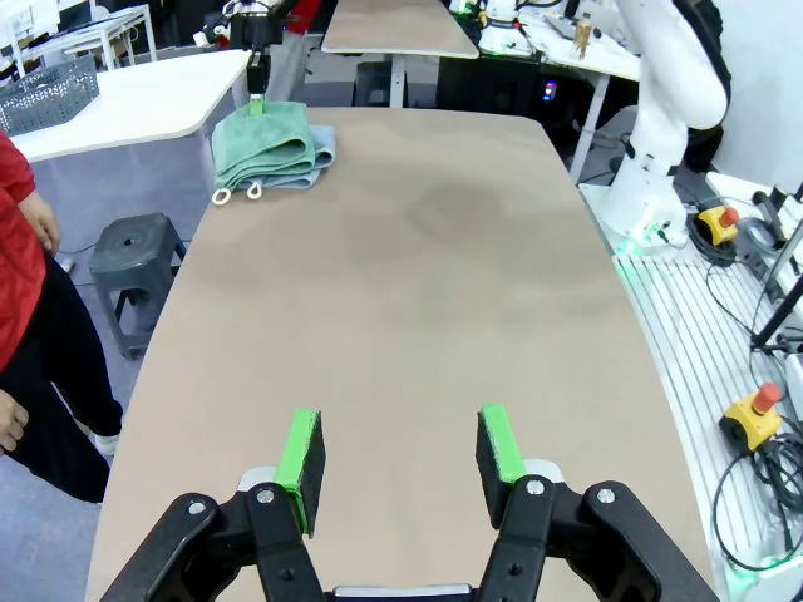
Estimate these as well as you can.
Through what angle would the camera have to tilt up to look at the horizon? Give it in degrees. around 48°
